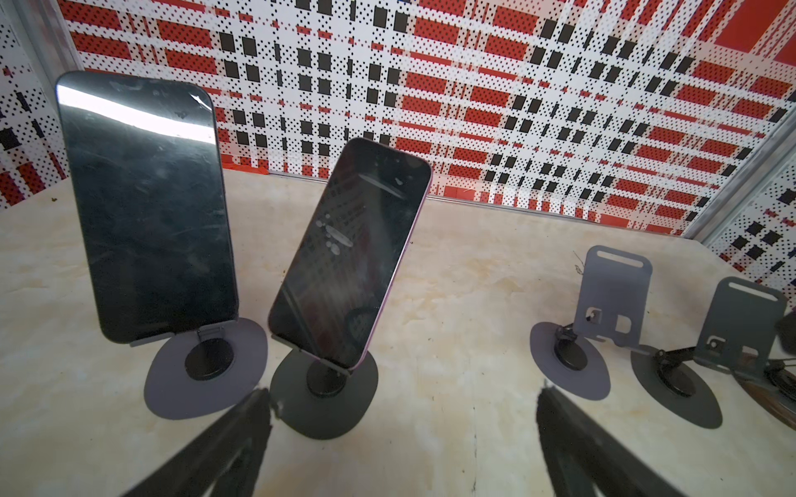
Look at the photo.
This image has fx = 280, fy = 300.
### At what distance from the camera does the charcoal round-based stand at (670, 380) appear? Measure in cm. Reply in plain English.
From the lens, the charcoal round-based stand at (670, 380) is about 29.6cm away.

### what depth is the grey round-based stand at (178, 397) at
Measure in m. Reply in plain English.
From the lens, the grey round-based stand at (178, 397) is about 0.207m away.

